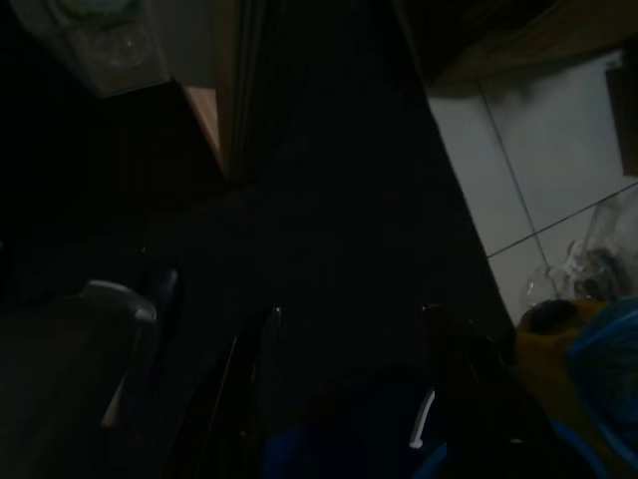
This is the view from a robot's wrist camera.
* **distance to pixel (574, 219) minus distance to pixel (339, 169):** 3.9 inches
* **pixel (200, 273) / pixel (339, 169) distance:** 10.6 inches
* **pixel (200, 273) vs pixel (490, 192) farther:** Pixel (490, 192)
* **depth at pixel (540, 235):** 28.8 inches
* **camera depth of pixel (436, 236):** 27.2 inches
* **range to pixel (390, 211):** 26.4 inches
